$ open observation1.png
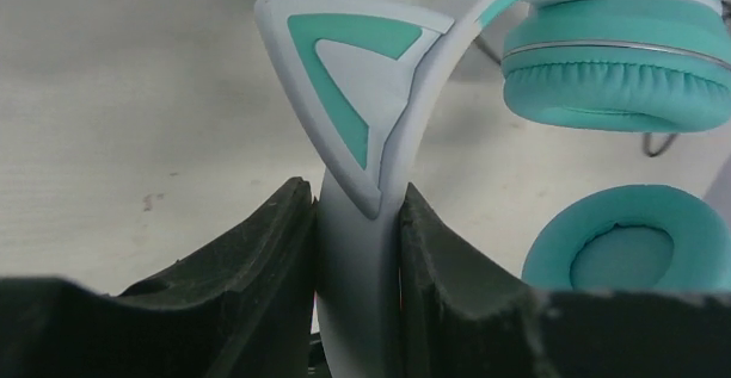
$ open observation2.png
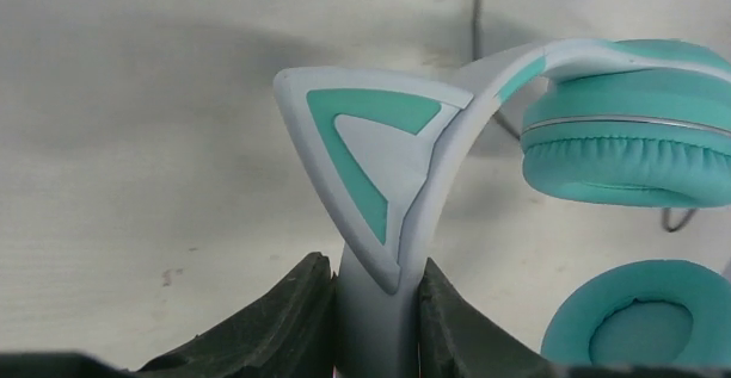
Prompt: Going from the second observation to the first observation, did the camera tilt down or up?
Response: down

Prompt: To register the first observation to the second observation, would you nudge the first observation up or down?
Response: down

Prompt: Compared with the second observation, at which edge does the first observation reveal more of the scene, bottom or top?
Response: bottom

